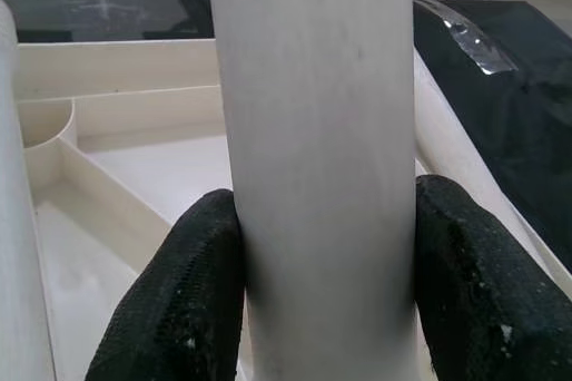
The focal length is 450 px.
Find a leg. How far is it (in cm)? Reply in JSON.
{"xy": [315, 113], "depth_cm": 7.2}
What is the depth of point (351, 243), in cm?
7.6
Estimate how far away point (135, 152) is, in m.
0.27
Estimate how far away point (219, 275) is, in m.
0.07
